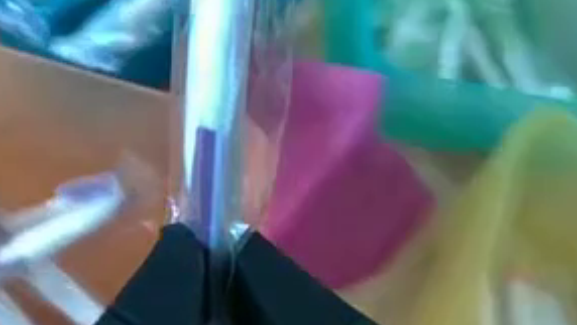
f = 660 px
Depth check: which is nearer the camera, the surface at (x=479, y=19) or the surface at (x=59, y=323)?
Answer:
the surface at (x=59, y=323)
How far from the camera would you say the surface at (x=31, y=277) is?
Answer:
255 mm
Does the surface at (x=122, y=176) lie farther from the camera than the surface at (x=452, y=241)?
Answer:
nope
